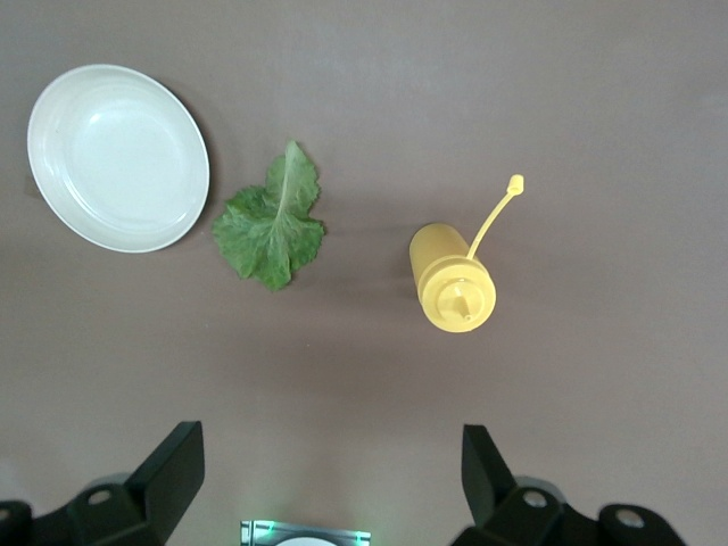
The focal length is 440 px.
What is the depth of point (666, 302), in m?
0.53
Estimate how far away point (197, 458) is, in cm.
14.5
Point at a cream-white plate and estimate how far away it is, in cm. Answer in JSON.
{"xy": [117, 154], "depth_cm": 49.5}
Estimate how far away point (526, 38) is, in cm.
44.9
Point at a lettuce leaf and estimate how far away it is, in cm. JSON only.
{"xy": [266, 233], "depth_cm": 50.6}
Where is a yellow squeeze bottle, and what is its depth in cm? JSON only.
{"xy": [456, 289], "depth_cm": 35.6}
